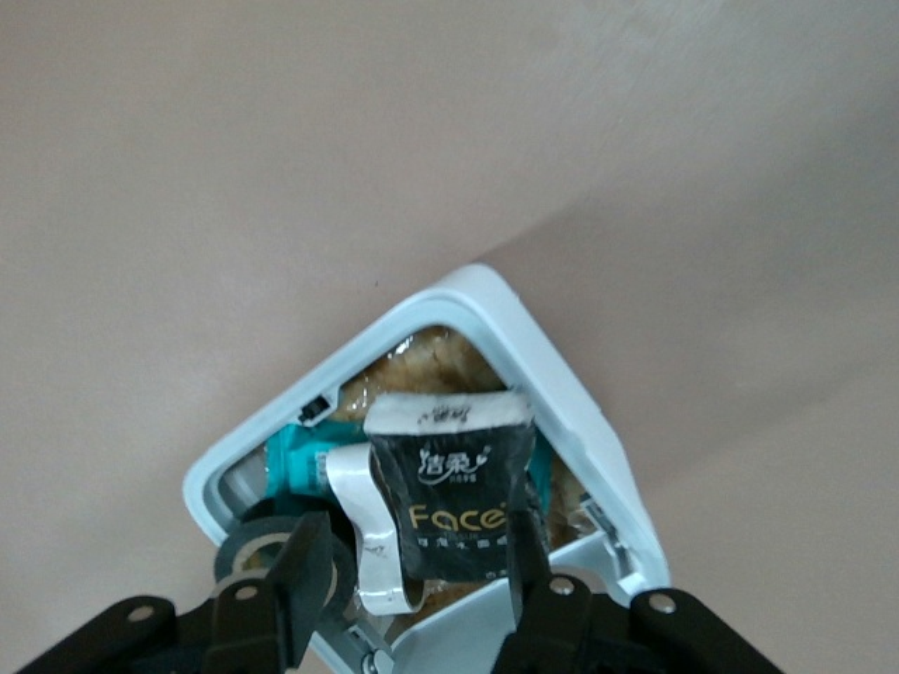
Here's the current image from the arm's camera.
quick check: the black snack packet at [457, 492] left or right of the tool tip -> Right.
For the gripper to line up with the black snack packet at [457, 492], what vertical move in the end effector's frame is needed? (Unit: millimeters) -> Up 12mm.
